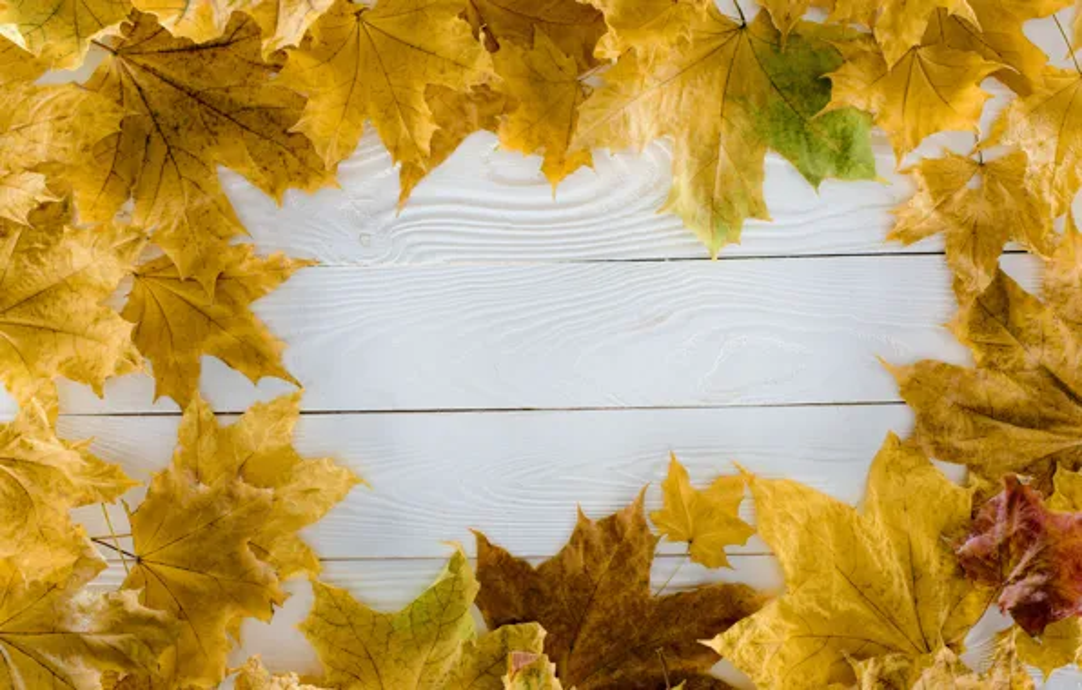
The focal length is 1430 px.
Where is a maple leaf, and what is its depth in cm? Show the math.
Position in the image: (730, 117)
Endpoints: (581, 113), (868, 124)
Size in the image = √((868 - 581)² + (124 - 113)²) = 287 px
Real size ≈ 18.0 cm
Distance from the camera = focal length · real size / size in the image = 1430 · 18.0 / 287 = 89.7 cm
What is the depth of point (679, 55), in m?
0.890
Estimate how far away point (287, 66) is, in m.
0.882
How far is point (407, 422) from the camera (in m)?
0.951
